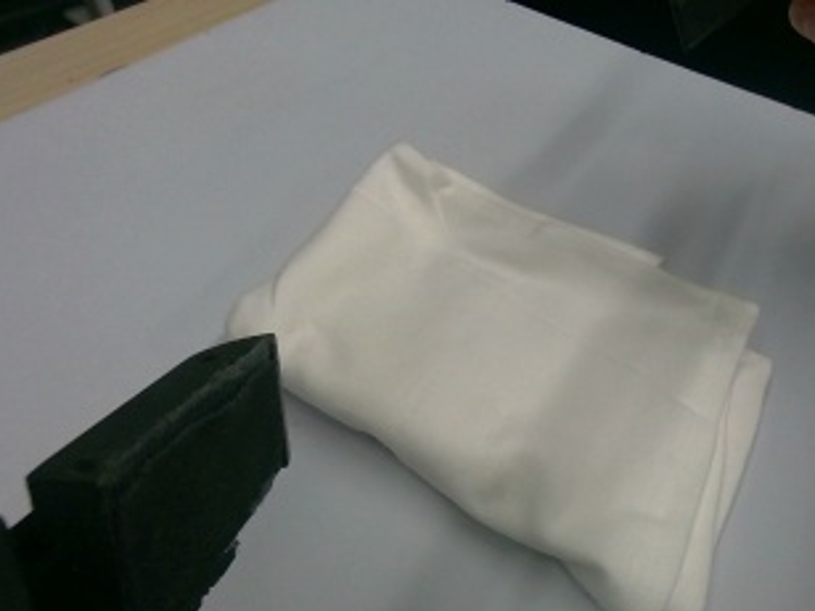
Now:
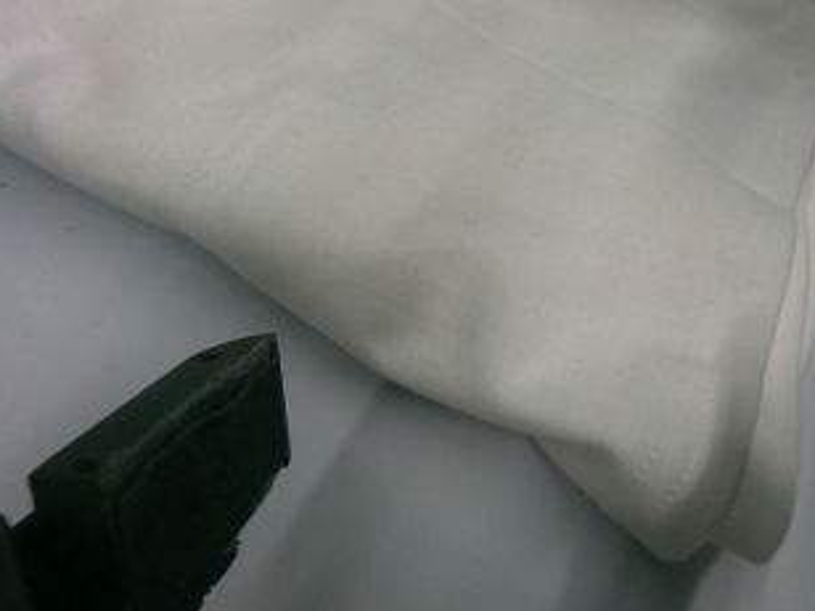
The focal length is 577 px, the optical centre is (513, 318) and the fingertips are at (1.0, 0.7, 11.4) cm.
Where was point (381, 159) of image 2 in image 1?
[481, 397]
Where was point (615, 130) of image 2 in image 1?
[611, 375]
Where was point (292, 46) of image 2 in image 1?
[432, 328]
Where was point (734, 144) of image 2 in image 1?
[681, 381]
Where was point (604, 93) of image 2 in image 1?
[606, 351]
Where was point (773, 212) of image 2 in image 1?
[703, 424]
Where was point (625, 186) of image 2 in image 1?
[616, 410]
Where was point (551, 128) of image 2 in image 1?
[574, 374]
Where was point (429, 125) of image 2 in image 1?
[507, 375]
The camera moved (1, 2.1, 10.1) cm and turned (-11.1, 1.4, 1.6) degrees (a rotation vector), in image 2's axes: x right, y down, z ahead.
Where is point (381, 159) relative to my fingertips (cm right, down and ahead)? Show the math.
Match in image 1: (481, 397)
Lens distortion: small
With the camera's turn undone = (481, 397) rotated by (11.1, -1.4, -1.6) degrees = (468, 286)
Shift in y = 286 - 159 = 127 px
Pixels from centre = 286 - 318 = -32 px
Depth = (focal length * move down - pixels from centre * move ahead) / shift = (577 * 2.1 - (-32) * 10.1) / 127 = (1211.7 - (-323.2)) / 127 = 1534.9 / 127 = 12.1 cm
Right of the camera = (x - centre x) * depth / focal length = (381 - 513) * 12.1 / 577 = -2.8 cm
Down from the camera = (y - centre y) * depth / focal length = (159 - 318) * 12.1 / 577 = -3.3 cm
Offset = (right, down, depth) - fingertips = (-2.8, -3.3, 12.1) - (1.0, 0.7, 11.4) = (-3.8, -4.0, 0.7) cm
Between the fingers? no
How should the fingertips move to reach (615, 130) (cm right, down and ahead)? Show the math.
Match in image 1: (611, 375)
Lens distortion: small
With the camera's turn undone = (611, 375) rotated by (11.1, -1.4, -1.6) degrees = (597, 260)
Shift in y = 260 - 130 = 130 px
Pixels from centre = 260 - 318 = -58 px
Depth = (focal length * move down - pixels from centre * move ahead) / shift = (577 * 2.1 - (-58) * 10.1) / 130 = (1211.7 - (-585.8)) / 130 = 1797.5 / 130 = 13.8 cm
Right of the camera = (x - centre x) * depth / focal length = (615 - 513) * 13.8 / 577 = 2.4 cm
Down from the camera = (y - centre y) * depth / focal length = (130 - 318) * 13.8 / 577 = -4.5 cm
Offset = (right, down, depth) - fingertips = (2.4, -4.5, 13.8) - (1.0, 0.7, 11.4) = (1.4, -5.2, 2.4) cm
Between the fingers? no
